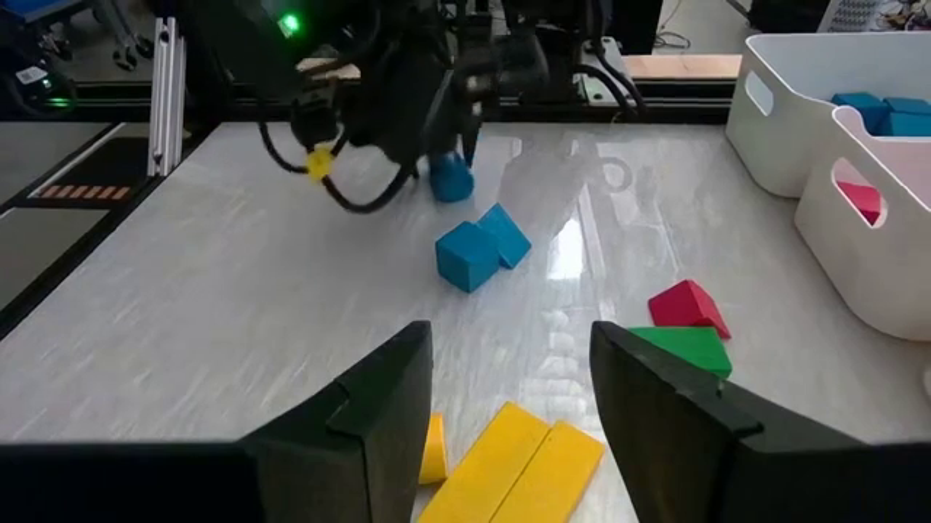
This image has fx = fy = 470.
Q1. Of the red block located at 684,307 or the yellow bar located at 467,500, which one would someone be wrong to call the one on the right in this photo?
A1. The yellow bar

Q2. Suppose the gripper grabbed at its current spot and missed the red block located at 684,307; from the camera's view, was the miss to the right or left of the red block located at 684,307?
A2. Left

